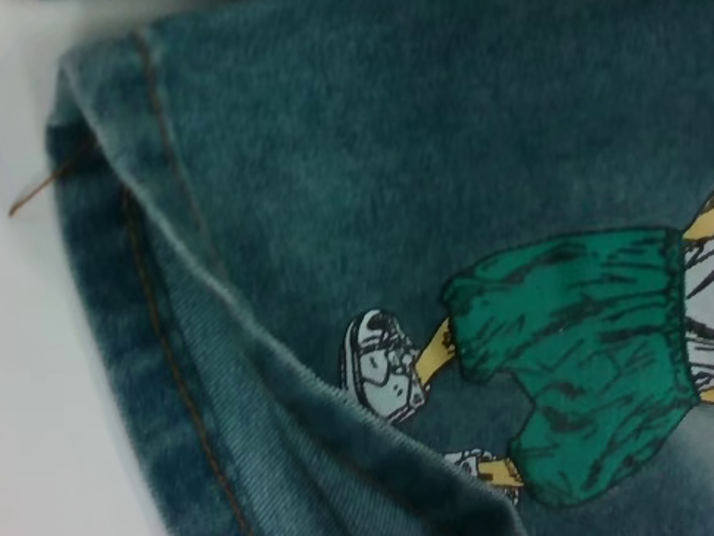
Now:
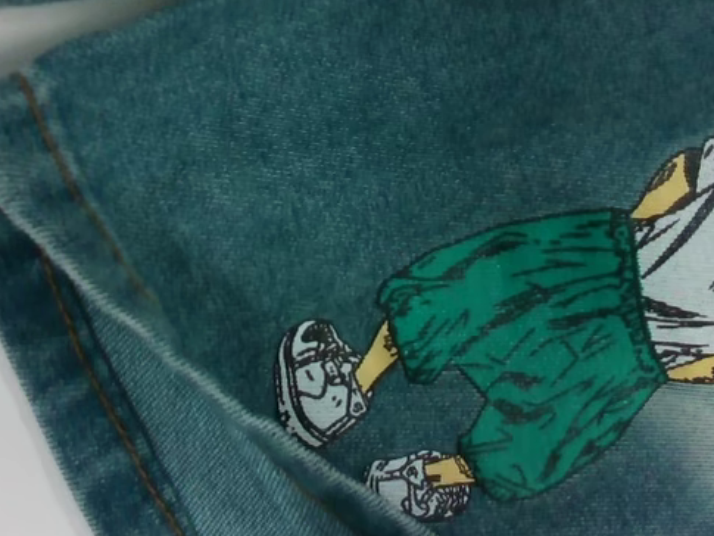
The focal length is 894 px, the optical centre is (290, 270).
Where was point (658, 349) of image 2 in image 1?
[694, 371]
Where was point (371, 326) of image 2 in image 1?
[432, 321]
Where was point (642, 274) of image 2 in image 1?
[687, 295]
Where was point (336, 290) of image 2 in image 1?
[403, 283]
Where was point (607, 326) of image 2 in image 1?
[650, 343]
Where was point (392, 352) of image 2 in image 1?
[449, 349]
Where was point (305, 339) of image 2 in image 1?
[370, 327]
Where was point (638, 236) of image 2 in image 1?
[687, 256]
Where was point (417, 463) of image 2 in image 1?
[471, 459]
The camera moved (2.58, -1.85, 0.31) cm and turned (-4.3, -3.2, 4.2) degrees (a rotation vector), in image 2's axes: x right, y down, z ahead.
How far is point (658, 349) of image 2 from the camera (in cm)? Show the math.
Same point in image 1: (694, 371)
Lens distortion: small
With the camera's turn undone = (694, 371) rotated by (4.3, 3.2, -4.2) degrees = (758, 273)
Shift in x = 758 − 658 = 100 px
Pixels from centre = 758 − 290 = 468 px
Depth = (focal length × move right − pixels from centre × move ahead) / shift = (894 × 2.58 − 468 × 0.31) / 100 = (2306.52 − 145.08) / 100 = 2161.44 / 100 = 21.6 cm
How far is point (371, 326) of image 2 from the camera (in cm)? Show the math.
Same point in image 1: (432, 321)
Lens distortion: small
With the camera's turn undone = (432, 321) rotated by (4.3, 3.2, -4.2) degrees = (484, 242)
Shift in x = 484 − 371 = 113 px
Pixels from centre = 484 − 290 = 194 px
Depth = (focal length × move right − pixels from centre × move ahead) / shift = (894 × 2.58 − 194 × 0.31) / 113 = (2306.52 − 60.14) / 113 = 2246.38 / 113 = 19.9 cm
